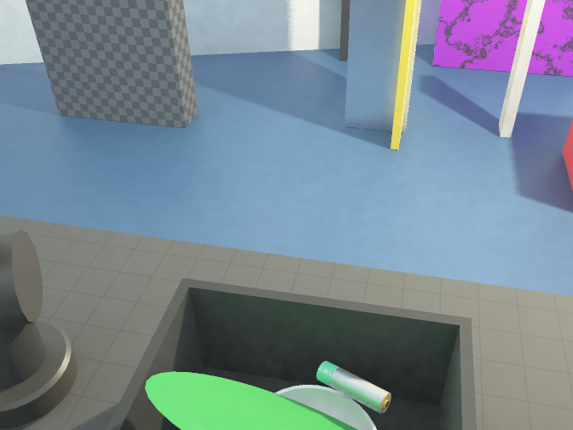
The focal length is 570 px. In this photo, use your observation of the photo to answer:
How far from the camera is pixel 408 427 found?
536 mm

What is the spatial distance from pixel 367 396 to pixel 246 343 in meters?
0.14

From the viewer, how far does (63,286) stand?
2.292ft

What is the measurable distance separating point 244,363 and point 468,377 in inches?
9.04

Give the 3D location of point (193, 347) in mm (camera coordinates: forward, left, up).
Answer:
(556, 90, -128)

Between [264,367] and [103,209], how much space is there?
71.50 inches

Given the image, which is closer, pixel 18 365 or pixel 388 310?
pixel 388 310

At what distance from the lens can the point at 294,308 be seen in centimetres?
51.2

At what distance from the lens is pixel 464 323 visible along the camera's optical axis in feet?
1.58

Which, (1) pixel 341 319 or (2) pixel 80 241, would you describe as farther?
(2) pixel 80 241

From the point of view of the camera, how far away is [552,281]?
6.167ft

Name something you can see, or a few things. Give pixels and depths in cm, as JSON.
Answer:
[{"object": "battery", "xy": [354, 386], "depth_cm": 47.7}]

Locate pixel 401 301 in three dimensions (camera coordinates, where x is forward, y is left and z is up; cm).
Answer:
(66.6, -13.4, -10.1)

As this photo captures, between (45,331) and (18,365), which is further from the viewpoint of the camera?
(45,331)

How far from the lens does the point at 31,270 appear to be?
1.720ft

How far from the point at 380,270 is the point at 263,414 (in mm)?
302

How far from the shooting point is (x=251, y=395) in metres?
0.47

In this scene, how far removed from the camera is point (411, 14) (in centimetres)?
216.8
